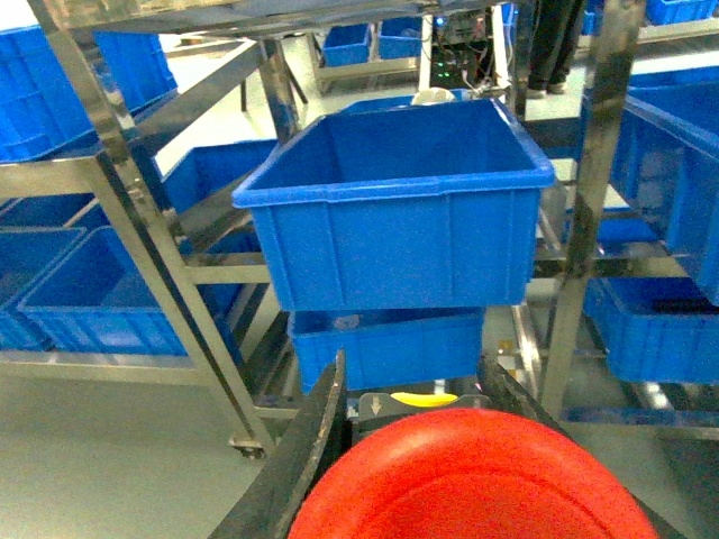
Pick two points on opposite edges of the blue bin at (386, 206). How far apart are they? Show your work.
Real size ≈ 31.8 cm
Opposite edges: (253, 211), (538, 201)
Size in the image = √((538 − 253)² + (211 − 201)²) = 285 px
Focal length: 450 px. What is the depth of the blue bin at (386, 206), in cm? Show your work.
Depth = focal length × real size ÷ size in the image = 450 × 31.8 ÷ 285 = 50.2 cm
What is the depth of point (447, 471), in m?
0.064
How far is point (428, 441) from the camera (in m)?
0.068
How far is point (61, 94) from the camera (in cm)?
72.1
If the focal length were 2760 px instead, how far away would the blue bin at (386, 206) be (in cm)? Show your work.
Depth = focal length × real size ÷ size in the image = 2760 × 31.8 ÷ 285 = 308.0 cm
